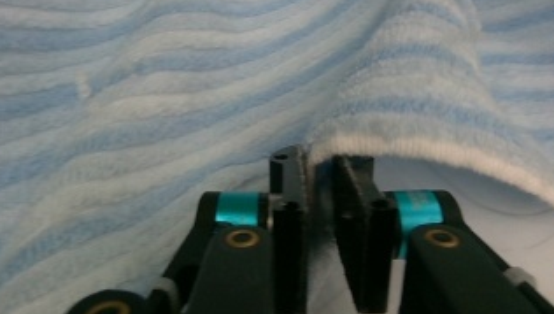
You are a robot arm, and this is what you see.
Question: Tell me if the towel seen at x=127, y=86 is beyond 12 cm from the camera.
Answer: yep

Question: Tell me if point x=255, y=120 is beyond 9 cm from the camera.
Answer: yep

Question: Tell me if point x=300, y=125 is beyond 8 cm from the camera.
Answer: yep

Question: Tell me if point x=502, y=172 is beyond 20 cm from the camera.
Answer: nope

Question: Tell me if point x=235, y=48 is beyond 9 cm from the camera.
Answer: yep

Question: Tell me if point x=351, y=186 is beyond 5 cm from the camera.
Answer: yep

